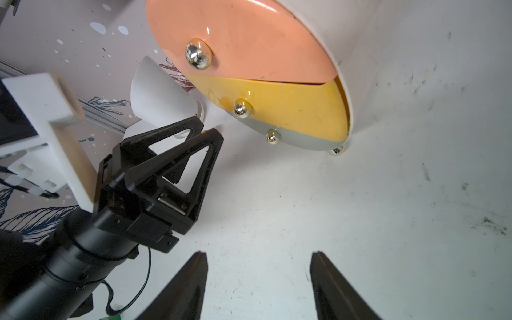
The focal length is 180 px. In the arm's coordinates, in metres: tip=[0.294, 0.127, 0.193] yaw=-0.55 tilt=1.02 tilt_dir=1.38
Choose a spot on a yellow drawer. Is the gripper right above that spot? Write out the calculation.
Yellow drawer: at (297, 107)
Going straight down, the gripper lands at: (327, 257)
Offset right in the picture ≈ 0.022 m (as if seen from straight overhead; perspective puts the point's pixel left of the landing spot)
Offset up in the picture ≈ 0.113 m
Picture right, in the arm's axes = (cos(yaw), sin(yaw)) = (cos(-0.55), sin(-0.55)) = (0.853, -0.523)
Picture up, in the arm's axes = (-sin(yaw), cos(yaw)) = (0.523, 0.853)
Move = offset right × picture right + offset up × picture up = 0.022 × (0.853, -0.523) + 0.113 × (0.523, 0.853) = (0.078, 0.085) m
Goal = tip + move = (0.294, 0.127) + (0.078, 0.085) = (0.372, 0.212) m
Length of the move = √(0.078² + 0.085²) = 0.115 m
Lined up (within 0.02 m)? 0.115 ≥ 0.02, so no
